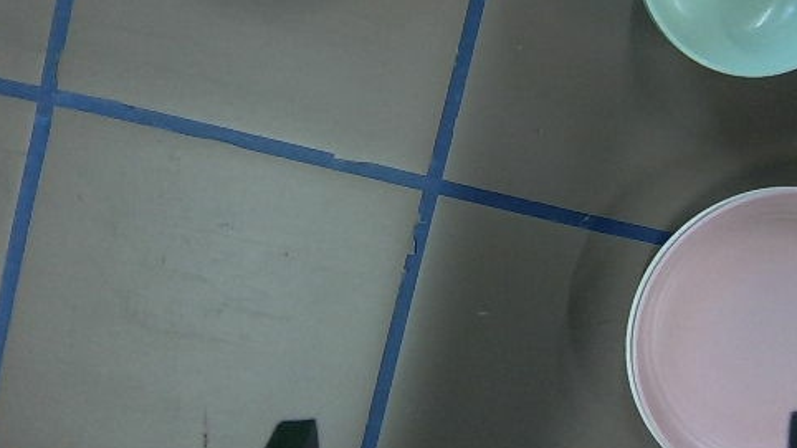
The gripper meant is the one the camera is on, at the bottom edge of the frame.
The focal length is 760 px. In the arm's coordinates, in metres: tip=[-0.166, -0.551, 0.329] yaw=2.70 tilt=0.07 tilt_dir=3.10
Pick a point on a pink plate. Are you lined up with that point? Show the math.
Pink plate: at (791, 300)
Spot straight below the gripper: (477, 207)
Gap right in the picture ~ 0.204 m
Gap up in the picture ~ -0.065 m
Picture right, in the arm's axes = (cos(yaw), sin(yaw)) = (cos(2.70), sin(2.70)) = (-0.904, 0.427)
Picture up, in the arm's axes = (-sin(yaw), cos(yaw)) = (-0.427, -0.904)
Move = gap right * picture right + gap up * picture up = 0.204 * (-0.904, 0.427) + (-0.065) * (-0.427, -0.904) = (-0.157, 0.146) m
New position = tip + move = (-0.166, -0.551) + (-0.157, 0.146) = (-0.323, -0.405) m
Length of the move = sqrt((-0.157)**2 + 0.146**2) = 0.214 m
Lined up (within 0.02 m)? 0.214 >= 0.02, so no
